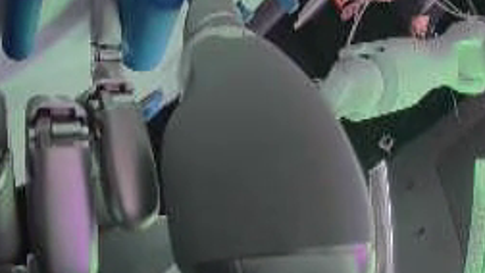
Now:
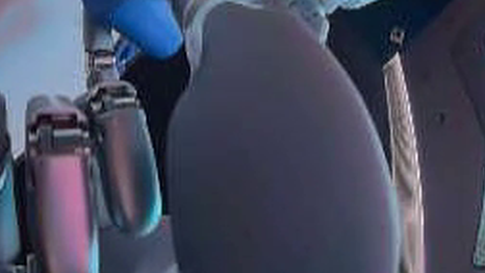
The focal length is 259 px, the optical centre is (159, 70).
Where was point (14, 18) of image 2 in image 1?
[71, 70]
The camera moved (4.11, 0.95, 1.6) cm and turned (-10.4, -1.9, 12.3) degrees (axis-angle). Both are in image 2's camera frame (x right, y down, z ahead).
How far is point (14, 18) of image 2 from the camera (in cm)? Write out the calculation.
Same point in image 1: (71, 70)
Lens distortion: too large to triangulate
Depth ≈ 15.9 cm
